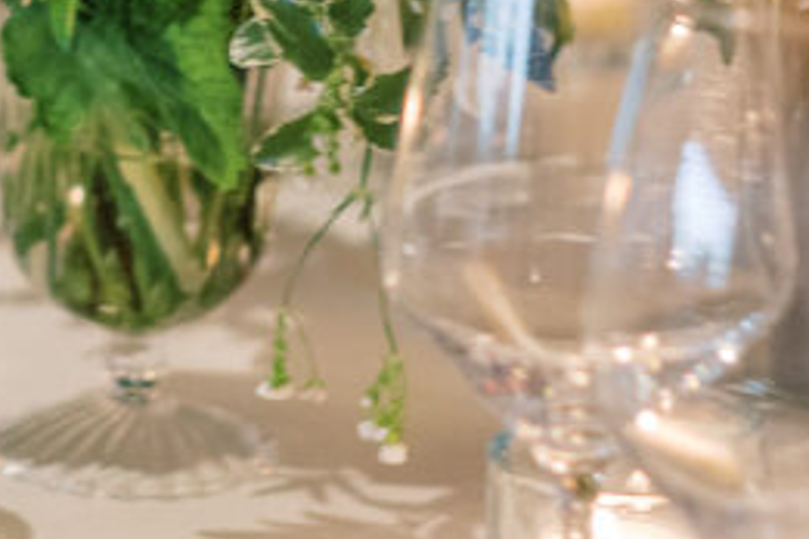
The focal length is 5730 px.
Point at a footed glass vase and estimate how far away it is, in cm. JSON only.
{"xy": [134, 292], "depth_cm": 133.7}
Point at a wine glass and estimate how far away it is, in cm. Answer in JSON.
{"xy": [804, 432], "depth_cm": 105.0}
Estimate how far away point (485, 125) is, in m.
1.103
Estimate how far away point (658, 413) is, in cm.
106.1
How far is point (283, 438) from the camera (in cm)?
133.9
